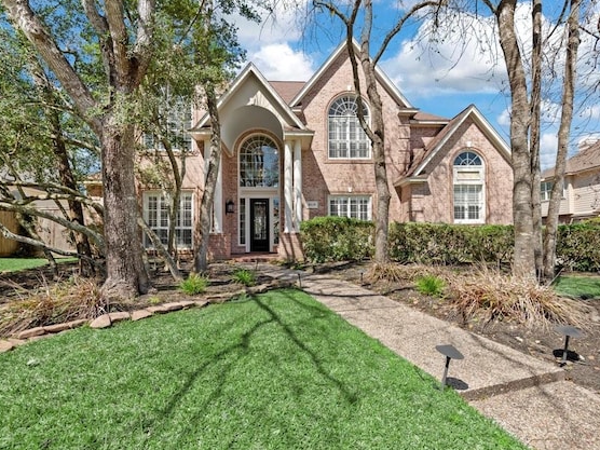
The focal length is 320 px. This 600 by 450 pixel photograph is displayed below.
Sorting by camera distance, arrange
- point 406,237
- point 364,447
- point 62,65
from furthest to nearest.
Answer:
point 406,237, point 62,65, point 364,447

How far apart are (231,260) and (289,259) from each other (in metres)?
2.31

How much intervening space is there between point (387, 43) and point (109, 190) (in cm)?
788

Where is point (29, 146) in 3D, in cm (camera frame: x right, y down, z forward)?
(-574, -168, 686)

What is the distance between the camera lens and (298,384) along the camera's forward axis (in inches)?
116

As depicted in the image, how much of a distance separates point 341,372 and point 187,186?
1270 centimetres

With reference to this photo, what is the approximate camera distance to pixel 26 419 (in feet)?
8.20

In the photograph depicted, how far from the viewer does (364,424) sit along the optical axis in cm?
242

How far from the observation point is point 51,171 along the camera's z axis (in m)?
8.24

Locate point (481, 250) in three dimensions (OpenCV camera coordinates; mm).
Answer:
(6335, 898, 11070)

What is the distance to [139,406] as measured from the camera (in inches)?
103

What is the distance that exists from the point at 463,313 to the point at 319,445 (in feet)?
12.0

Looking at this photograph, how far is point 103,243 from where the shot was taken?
19.8ft

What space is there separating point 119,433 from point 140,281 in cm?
404

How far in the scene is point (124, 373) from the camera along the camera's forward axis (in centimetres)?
311

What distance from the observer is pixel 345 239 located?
11.5m

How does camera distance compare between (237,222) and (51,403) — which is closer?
(51,403)

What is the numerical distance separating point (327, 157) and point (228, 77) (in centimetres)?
728

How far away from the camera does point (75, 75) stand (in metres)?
5.32

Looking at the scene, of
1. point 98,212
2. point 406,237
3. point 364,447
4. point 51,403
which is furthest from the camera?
point 406,237

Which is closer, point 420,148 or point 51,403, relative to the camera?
point 51,403

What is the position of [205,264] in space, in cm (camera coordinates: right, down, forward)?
(-248, 105, 848)

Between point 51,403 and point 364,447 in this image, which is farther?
point 51,403
